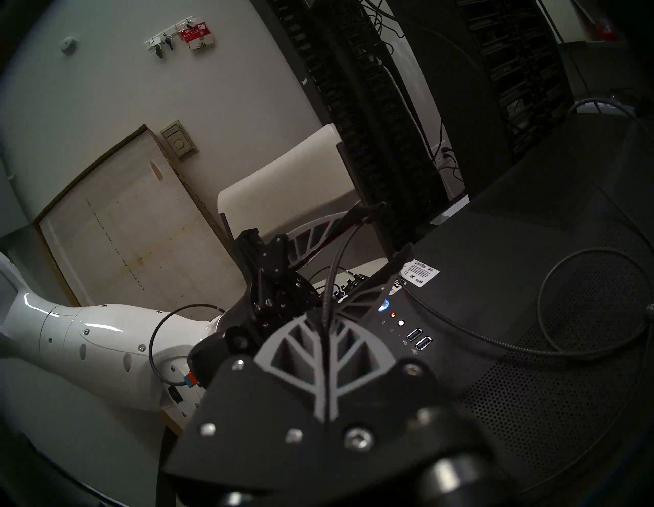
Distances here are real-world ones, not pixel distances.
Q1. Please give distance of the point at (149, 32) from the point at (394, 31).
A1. About 95.3 centimetres

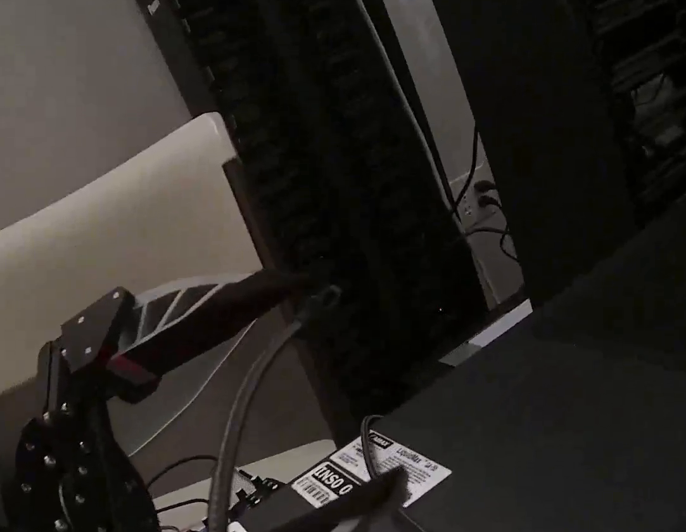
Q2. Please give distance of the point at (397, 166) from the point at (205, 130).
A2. About 48.4 centimetres

